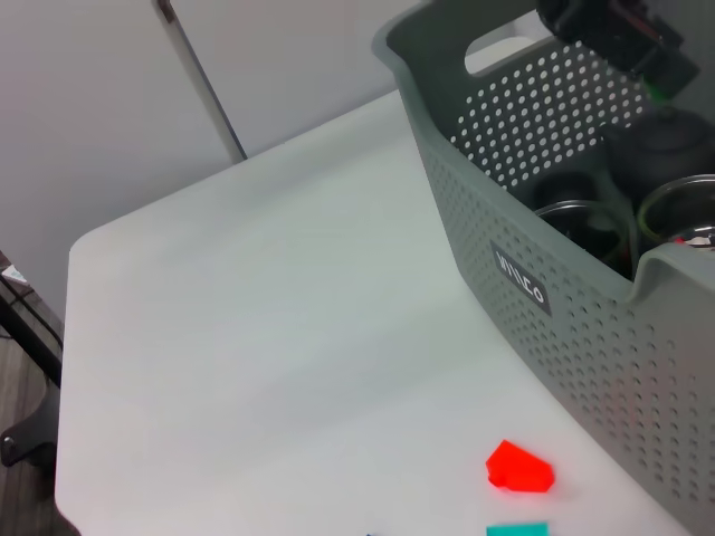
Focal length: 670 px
Q1. Give me the range from the camera to the red block near 520,466.
A1. approximately 14.7 inches

Q2. Give me the range from the camera to the point at 581,235.
A2. approximately 19.1 inches

Q3. Give me the range from the camera to the point at 34,111.
A3. approximately 28.9 inches

Q4. Give me the range from the camera to the point at 451,411.
A4. approximately 16.9 inches

Q5. Give me the range from the camera to the bin wall near 560,324.
A5. approximately 13.2 inches

